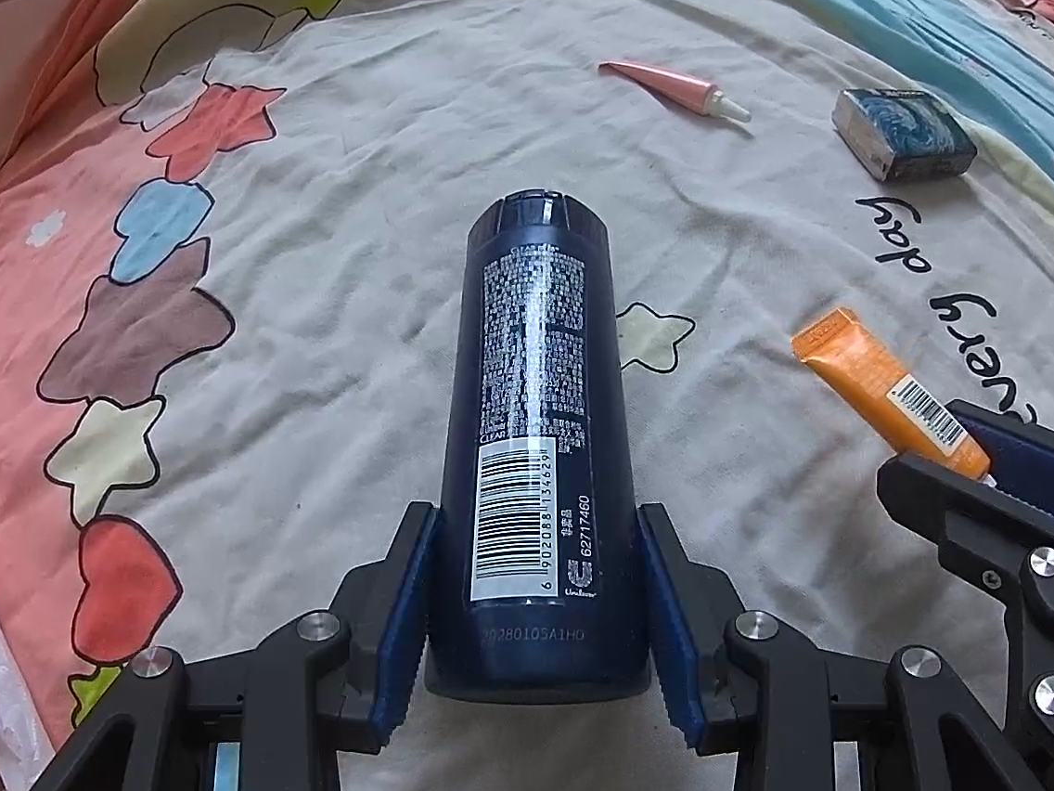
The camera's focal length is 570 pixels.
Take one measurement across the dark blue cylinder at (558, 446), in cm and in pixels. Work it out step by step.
True size ≈ 3.8 cm
Edges: (447, 446), (627, 446)
Size in pixels = 627 - 447 = 180 px
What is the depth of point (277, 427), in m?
0.158
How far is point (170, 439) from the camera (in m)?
0.157
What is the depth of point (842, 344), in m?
0.124
